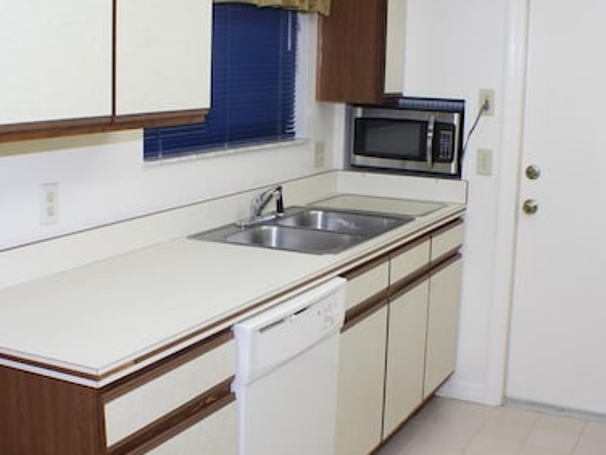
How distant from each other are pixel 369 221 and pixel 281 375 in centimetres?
126

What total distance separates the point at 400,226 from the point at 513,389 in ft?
3.96

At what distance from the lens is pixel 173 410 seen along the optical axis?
206cm

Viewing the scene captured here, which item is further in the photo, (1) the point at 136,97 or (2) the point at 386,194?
(2) the point at 386,194

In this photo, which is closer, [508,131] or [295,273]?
[295,273]

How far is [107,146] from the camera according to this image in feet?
9.10

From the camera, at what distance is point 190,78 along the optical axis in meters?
2.58

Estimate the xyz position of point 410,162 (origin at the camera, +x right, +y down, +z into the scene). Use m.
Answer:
(0.48, -0.29, 4.17)

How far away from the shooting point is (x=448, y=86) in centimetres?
409

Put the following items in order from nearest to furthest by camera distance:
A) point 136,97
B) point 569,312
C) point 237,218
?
point 136,97, point 237,218, point 569,312

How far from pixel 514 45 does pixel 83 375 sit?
2723 mm

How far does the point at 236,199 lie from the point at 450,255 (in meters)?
1.07

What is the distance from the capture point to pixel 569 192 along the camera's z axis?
401 cm

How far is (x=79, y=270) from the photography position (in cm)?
261

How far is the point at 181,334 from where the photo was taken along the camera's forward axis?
2052 mm

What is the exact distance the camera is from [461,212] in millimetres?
4060

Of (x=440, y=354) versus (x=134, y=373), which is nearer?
(x=134, y=373)

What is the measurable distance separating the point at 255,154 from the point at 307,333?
3.97 ft

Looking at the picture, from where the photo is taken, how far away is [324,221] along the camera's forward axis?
12.1 ft

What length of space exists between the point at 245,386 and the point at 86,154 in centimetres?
87

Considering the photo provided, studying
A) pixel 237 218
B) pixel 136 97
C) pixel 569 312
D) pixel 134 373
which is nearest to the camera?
pixel 134 373

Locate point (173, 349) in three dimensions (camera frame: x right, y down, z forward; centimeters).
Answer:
(-29, 27, 203)

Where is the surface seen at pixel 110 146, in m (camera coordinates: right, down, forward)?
(-0.59, -0.25, 2.78)
